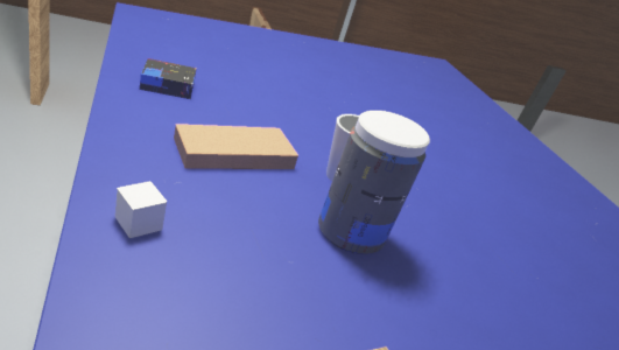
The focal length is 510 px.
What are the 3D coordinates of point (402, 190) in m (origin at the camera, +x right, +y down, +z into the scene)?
(0.098, 0.017, 0.564)

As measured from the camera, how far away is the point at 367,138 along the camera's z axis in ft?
1.77

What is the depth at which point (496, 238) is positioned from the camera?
723mm

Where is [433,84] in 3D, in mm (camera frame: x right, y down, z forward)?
(279, -206, 1223)

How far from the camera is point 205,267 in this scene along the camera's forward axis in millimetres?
514

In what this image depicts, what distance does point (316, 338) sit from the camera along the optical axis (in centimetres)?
48.0

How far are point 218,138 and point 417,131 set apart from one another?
270 millimetres

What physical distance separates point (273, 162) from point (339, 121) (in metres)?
0.11

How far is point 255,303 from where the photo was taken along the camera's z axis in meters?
0.49

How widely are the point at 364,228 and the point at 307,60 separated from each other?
0.65 metres

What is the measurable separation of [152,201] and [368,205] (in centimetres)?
23.1

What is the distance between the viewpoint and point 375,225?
58.0 cm

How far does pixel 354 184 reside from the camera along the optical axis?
1.841 ft

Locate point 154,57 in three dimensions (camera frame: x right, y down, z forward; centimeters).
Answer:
(-28.7, -21.8, 93.0)

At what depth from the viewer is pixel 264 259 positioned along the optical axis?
551mm

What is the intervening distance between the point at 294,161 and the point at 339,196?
156mm

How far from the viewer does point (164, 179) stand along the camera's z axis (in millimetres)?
622
